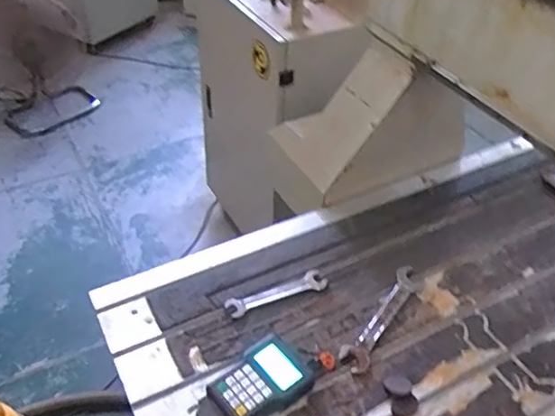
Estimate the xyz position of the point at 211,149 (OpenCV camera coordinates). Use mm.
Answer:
(-266, -237, 2235)

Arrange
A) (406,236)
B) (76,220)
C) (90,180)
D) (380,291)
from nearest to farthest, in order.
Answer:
(380,291)
(406,236)
(76,220)
(90,180)

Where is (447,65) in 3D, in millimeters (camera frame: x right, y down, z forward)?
(309, -259, 1007)

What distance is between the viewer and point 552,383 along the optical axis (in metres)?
0.90

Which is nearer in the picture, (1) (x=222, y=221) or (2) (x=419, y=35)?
(2) (x=419, y=35)

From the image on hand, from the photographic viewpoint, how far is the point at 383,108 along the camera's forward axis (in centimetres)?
114.1

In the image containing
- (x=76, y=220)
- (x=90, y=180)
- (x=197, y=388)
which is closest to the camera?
(x=197, y=388)

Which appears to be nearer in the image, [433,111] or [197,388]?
[197,388]

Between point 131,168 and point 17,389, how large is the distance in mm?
1071

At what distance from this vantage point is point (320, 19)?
4.938ft

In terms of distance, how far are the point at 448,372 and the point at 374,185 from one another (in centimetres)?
45.9

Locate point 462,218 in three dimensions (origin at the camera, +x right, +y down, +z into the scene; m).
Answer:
(0.397, 0.023, 1.190)

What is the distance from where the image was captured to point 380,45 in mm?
1137

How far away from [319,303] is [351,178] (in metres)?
0.31

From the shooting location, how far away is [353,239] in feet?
3.70

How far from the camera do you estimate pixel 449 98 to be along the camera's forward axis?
1.20 metres

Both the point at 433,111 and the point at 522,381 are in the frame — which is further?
the point at 433,111

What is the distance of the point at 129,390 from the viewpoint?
2.875ft

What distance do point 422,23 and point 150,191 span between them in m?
1.60

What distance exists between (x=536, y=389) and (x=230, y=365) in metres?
0.49

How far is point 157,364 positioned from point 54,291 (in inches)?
47.24

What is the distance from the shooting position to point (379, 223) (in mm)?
1168

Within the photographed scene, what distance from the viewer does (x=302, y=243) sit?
110.6cm
